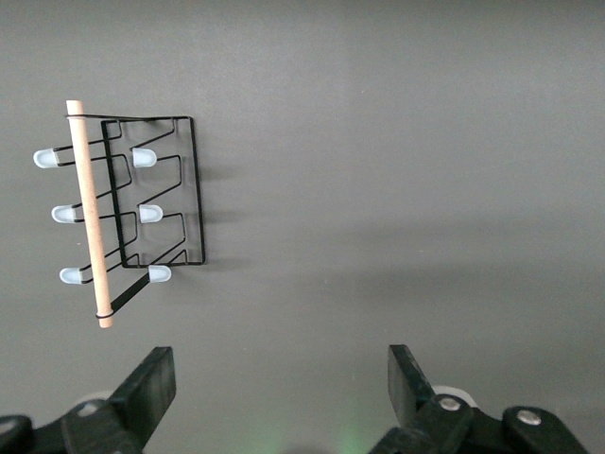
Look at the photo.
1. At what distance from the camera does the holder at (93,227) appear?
It's roughly 15.7 inches from the lens.
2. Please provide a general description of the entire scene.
A black wire rack with a light wooden rod and translucent white tips on its prongs rests on a plain grey surface. Two dark gripper fingers extend into view from the bottom corners. The remainder of the surface is empty apart from some soft shadows.
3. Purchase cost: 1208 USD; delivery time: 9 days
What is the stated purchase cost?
The stated purchase cost is 1208 USD.
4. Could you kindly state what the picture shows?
The picture shows a black wire rack with a wooden rod and white-tipped prongs on a grey surface, with dark gripper fingers at the lower edge.
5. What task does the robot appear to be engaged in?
Possibly reaching for a wire rack
